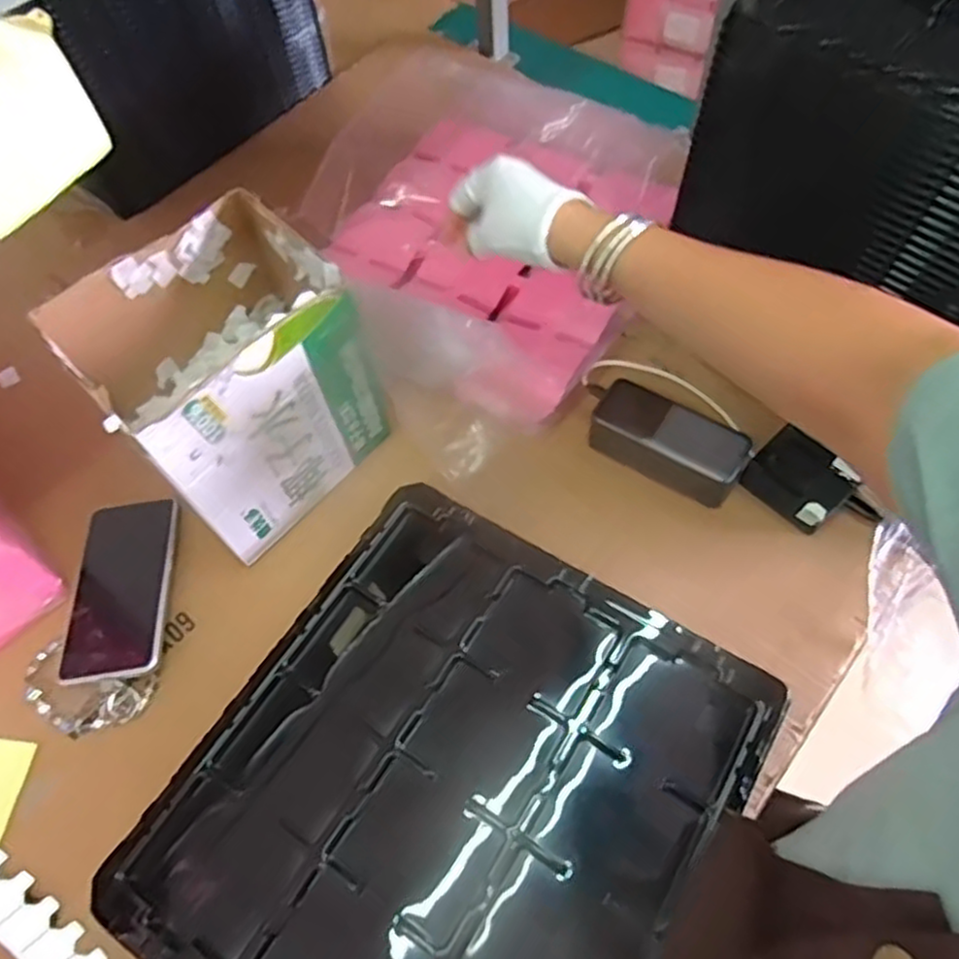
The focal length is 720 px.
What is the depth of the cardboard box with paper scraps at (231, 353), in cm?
58.7
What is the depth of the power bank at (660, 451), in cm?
63.6
